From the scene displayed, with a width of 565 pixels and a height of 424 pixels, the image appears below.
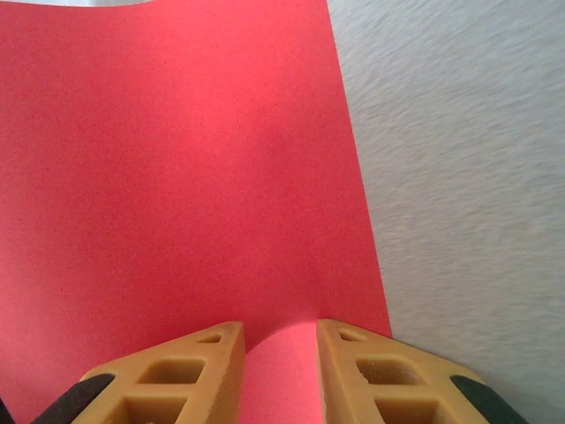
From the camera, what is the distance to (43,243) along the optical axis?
9.8cm

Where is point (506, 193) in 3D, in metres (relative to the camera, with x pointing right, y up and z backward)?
(0.035, 0.002, -0.053)

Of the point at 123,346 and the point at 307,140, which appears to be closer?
the point at 307,140

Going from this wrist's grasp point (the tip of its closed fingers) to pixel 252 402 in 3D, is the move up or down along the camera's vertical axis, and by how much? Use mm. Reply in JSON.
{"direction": "down", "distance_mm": 23}

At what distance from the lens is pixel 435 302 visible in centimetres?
6.8

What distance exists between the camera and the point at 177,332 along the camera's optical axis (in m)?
0.095

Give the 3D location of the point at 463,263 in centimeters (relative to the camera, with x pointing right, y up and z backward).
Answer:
(3.3, -1.0, -6.2)

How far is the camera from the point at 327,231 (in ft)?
0.257

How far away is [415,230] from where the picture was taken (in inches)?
2.59

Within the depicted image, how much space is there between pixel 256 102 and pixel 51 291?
0.080m

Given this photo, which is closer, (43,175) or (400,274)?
(400,274)

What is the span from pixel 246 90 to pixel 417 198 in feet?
0.139

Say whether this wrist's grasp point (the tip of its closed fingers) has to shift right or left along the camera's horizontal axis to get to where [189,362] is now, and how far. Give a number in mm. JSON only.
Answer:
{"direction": "left", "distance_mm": 20}

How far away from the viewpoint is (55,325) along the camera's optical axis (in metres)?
0.101

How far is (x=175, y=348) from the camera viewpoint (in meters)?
0.075

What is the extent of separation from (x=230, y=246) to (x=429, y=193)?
0.052 metres

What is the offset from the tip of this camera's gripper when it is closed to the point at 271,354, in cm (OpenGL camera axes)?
(-0.3, -0.7, -0.5)

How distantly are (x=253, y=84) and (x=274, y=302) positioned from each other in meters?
0.055

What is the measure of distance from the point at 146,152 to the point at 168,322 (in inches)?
1.85

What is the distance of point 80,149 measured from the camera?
9.6 centimetres

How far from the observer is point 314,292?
8.6 cm

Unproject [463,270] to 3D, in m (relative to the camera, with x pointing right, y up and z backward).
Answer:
(0.033, -0.011, -0.062)

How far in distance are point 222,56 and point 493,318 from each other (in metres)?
0.075

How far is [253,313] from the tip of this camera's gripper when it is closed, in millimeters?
10

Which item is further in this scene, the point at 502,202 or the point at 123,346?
the point at 123,346
